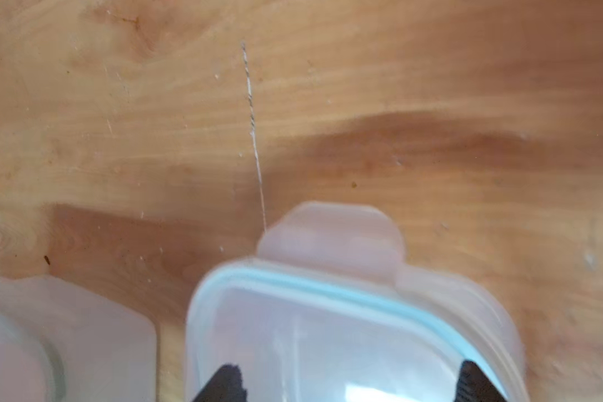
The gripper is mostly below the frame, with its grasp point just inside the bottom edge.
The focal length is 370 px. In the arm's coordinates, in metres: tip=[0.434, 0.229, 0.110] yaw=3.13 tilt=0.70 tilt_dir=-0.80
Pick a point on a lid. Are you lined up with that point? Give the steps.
Lid: pixel (3, 388)
Going straight down, the gripper lands at: (453, 290)
Gap right in the picture ≈ -0.281 m
Gap up in the picture ≈ -0.087 m
Picture right, in the arm's axes = (cos(yaw), sin(yaw)) = (cos(3.13), sin(3.13)) = (-1.000, 0.012)
Picture up, in the arm's axes = (-sin(yaw), cos(yaw)) = (-0.012, -1.000)
Move = gap right * picture right + gap up * picture up = -0.281 * (-1.000, 0.012) + (-0.087) * (-0.012, -1.000) = (0.282, 0.084) m
Target = tip + move = (0.434, 0.229) + (0.282, 0.084) = (0.716, 0.313) m
Length of the move = sqrt(0.282^2 + 0.084^2) = 0.294 m
Lined up (within 0.02 m)? 0.294 >= 0.02, so no
